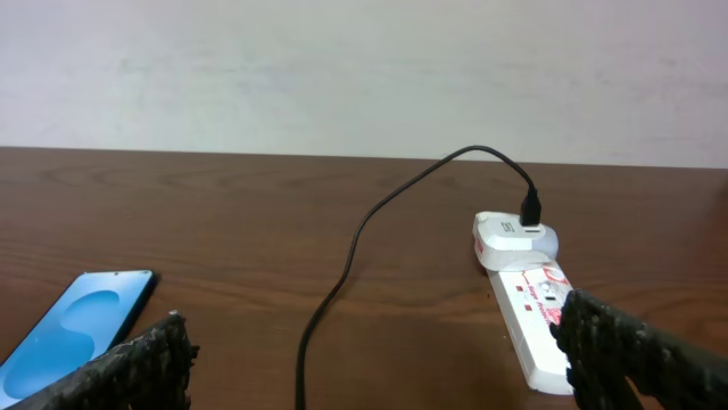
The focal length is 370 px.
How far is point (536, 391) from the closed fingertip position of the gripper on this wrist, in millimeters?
236

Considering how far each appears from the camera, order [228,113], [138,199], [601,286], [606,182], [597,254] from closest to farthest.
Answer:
[601,286]
[597,254]
[138,199]
[606,182]
[228,113]

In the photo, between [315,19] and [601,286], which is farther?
[315,19]

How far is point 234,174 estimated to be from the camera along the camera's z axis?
0.573 metres

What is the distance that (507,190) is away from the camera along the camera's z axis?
531mm

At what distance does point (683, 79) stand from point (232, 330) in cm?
68.4

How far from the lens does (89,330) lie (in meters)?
0.301

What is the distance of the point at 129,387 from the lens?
0.073m

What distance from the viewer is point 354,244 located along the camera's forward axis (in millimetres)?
375

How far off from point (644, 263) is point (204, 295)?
1.482 ft

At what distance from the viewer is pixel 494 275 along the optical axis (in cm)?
34.8

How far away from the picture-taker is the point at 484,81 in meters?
0.557

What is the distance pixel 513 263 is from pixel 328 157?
38.2 centimetres

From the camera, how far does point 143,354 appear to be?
3.04 inches

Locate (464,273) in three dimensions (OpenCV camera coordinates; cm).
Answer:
(10.6, 7.2, 37.5)

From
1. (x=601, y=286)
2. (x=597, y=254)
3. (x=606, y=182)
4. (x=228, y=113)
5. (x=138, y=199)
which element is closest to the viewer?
(x=601, y=286)

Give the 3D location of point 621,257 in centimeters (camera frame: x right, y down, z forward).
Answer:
(28.4, 5.9, 39.8)

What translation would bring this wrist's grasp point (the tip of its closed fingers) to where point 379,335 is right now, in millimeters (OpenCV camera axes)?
(16, 76, 214)

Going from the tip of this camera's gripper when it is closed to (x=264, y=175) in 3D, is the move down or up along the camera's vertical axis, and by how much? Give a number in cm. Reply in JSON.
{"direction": "up", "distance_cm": 7.7}

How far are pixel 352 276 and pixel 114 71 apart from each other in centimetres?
53.2

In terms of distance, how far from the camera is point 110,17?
0.552m

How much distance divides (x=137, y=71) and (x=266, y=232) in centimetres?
38.2

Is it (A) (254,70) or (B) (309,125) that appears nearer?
(A) (254,70)

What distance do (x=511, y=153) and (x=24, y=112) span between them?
33.22 inches

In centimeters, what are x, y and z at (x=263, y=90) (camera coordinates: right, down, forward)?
(-15.6, -18.0, 59.0)

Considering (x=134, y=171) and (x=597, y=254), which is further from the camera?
(x=134, y=171)

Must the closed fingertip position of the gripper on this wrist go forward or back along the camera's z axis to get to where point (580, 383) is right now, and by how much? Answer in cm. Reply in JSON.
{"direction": "back", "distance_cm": 1.7}
